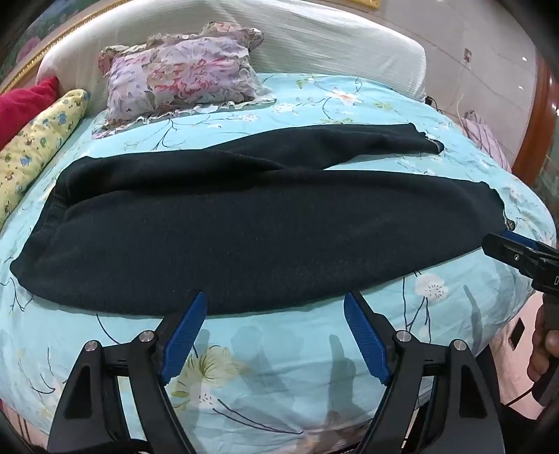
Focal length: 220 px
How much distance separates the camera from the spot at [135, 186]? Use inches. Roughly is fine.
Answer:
7
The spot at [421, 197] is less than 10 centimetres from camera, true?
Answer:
No.
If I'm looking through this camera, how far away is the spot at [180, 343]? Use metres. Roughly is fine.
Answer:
0.08
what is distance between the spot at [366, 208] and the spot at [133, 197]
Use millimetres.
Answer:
231
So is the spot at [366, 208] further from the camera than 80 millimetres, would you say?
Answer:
Yes.
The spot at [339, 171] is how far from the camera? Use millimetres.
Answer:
221
